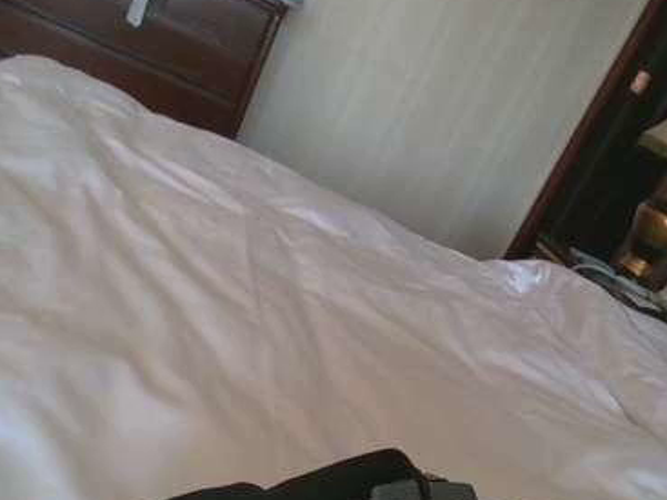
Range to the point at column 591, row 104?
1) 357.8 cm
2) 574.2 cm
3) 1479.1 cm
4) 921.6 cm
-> 1
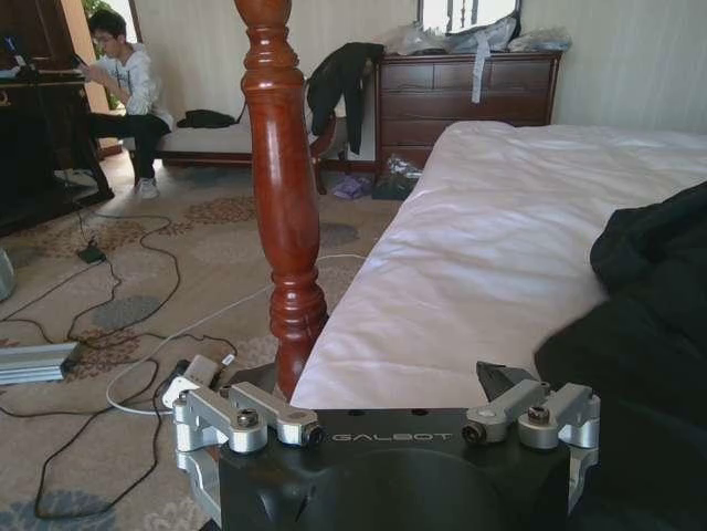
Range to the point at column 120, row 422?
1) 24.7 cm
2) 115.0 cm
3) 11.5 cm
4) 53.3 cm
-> 2
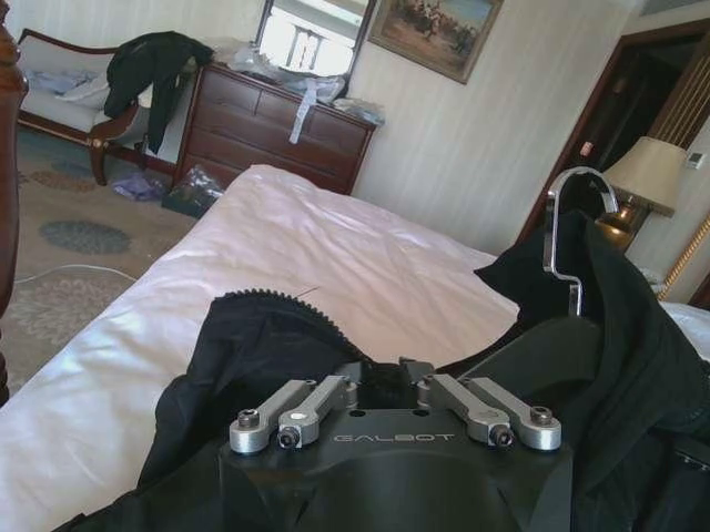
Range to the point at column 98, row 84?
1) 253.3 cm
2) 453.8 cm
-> 1
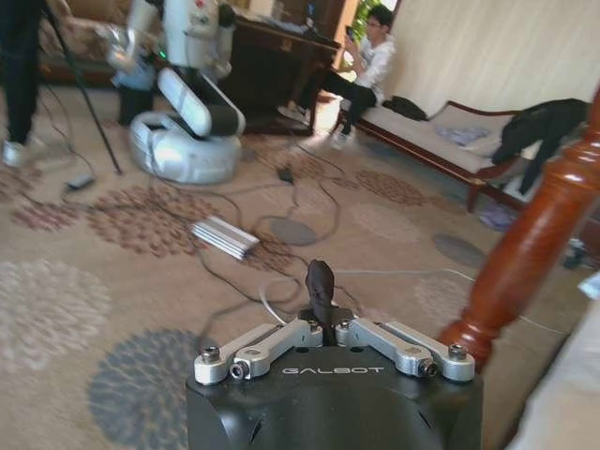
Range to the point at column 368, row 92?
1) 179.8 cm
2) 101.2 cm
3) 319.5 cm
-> 3
